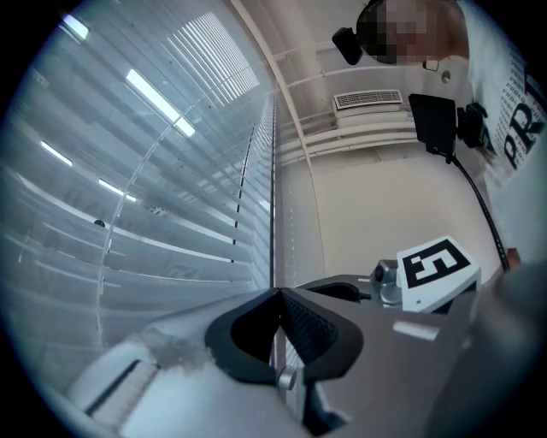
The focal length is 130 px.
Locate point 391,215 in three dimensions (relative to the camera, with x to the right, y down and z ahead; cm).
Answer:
(146.4, -6.6, 131.9)

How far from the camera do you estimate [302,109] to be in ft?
5.80

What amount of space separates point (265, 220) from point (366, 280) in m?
0.16

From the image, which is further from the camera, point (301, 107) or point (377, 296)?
point (301, 107)

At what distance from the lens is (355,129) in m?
1.32

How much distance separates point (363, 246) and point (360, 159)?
1431mm

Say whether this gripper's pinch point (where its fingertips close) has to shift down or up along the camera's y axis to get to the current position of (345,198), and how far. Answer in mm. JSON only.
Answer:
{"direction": "up", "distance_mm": 345}

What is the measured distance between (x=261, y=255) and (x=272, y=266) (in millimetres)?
21

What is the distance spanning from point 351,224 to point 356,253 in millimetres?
363

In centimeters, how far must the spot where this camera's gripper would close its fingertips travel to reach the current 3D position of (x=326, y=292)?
8.6

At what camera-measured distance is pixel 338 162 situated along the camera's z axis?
1.89 m

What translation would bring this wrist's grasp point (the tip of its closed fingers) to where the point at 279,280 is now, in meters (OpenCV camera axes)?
(-0.004, 0.026, 0.051)

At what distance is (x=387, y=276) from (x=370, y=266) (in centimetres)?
156.0

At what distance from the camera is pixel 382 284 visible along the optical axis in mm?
102

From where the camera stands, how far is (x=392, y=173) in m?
1.48

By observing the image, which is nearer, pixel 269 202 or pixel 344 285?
pixel 344 285

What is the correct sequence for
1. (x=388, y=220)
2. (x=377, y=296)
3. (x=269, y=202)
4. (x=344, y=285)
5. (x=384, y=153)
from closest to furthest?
(x=377, y=296) < (x=344, y=285) < (x=269, y=202) < (x=388, y=220) < (x=384, y=153)

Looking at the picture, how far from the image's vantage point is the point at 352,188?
163.5 cm

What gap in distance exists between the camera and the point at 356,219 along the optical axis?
146.9 centimetres

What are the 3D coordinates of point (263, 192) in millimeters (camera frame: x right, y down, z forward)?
(-20, -45, 207)

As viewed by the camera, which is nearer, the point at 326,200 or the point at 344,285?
the point at 344,285

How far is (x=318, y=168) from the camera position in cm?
198.4

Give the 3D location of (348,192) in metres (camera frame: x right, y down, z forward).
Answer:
(1.006, -0.381, 1.634)

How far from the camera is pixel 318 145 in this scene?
160.9cm

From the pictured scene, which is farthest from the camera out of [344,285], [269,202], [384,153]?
[384,153]

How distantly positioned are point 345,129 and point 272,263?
194.9cm
